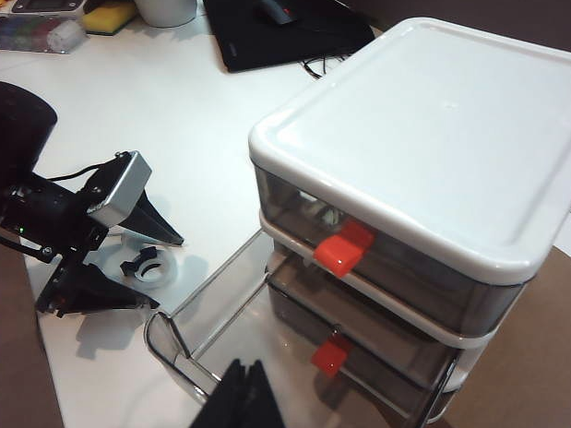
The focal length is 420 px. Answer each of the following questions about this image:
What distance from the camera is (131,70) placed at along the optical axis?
2.553 ft

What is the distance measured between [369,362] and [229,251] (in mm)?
262

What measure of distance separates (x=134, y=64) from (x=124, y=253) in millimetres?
468

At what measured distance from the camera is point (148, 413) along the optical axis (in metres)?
0.356

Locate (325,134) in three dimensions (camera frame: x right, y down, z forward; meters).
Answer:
(0.019, -0.037, 0.197)

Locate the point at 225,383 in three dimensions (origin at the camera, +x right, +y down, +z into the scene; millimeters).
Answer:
(-12, 35, 88)

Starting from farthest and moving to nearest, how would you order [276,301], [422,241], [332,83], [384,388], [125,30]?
1. [125,30]
2. [276,301]
3. [384,388]
4. [332,83]
5. [422,241]

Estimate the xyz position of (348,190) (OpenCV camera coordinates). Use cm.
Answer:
(2.6, -1.0, 17.3)

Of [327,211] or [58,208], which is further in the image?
[58,208]

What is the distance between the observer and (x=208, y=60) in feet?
2.584

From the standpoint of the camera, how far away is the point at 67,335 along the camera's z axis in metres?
0.409

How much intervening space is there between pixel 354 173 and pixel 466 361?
11.8cm

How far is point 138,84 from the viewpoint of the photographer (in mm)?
741

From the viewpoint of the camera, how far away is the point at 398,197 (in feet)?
0.548

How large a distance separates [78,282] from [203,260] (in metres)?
0.135

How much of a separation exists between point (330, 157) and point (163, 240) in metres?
0.326

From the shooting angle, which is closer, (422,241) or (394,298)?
(422,241)

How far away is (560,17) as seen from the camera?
0.524 m

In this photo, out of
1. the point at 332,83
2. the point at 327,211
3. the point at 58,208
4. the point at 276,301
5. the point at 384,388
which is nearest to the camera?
the point at 327,211

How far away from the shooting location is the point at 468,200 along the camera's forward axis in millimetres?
163

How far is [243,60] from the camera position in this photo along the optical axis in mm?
747

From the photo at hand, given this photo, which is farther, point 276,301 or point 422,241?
point 276,301

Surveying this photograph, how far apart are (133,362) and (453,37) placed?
0.367 meters
